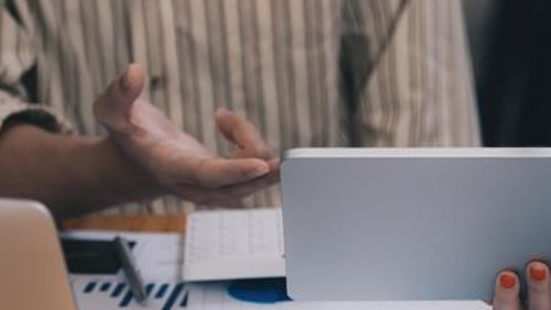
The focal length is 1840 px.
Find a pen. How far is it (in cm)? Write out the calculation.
Location: (131, 269)
Endpoints: (117, 235), (145, 303)
Span in pixels = sqrt((145 - 117)^2 + (303 - 235)^2) = 74 px
Physical span ≈ 4.4 cm
Depth = focal length * physical span / span in pixels = 1840 * 4.4 / 74 = 109.4 cm
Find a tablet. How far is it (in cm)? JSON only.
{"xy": [479, 221], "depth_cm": 101.0}
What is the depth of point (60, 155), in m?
1.238
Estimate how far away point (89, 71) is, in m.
1.379
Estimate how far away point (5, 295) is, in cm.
82.0
